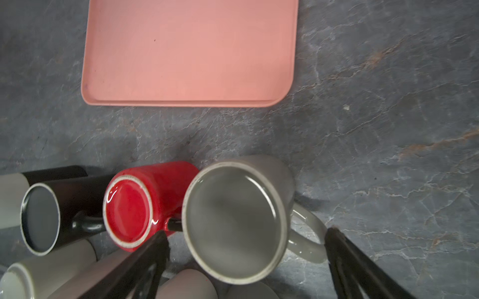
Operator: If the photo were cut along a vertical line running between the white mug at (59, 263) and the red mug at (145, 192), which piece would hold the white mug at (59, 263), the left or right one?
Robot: left
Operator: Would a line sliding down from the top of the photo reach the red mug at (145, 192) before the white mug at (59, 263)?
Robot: yes
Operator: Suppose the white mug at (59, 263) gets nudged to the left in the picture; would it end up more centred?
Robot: no
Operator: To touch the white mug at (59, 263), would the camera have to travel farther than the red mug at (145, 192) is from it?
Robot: yes
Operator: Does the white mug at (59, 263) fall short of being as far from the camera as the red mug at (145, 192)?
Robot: no
